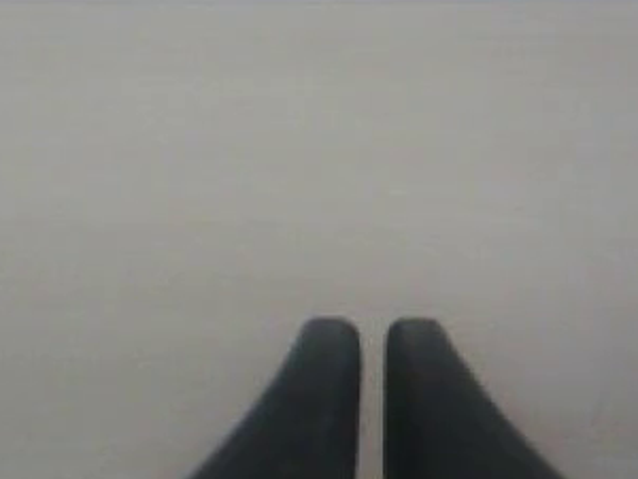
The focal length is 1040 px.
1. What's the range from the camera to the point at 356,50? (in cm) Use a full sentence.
Relative to the camera, the point at 356,50 sits at a depth of 61.3 cm.
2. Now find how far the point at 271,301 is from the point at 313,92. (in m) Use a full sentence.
The distance separating the point at 313,92 and the point at 271,301 is roughly 0.179 m.
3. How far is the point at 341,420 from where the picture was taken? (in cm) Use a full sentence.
The point at 341,420 has a depth from the camera of 9.3 cm.
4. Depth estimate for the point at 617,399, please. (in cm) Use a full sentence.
The distance between the lens and the point at 617,399 is 37.4 cm.
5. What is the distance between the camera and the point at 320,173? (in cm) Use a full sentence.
Seen from the camera, the point at 320,173 lies at a depth of 50.6 cm.
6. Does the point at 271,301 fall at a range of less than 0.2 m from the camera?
No
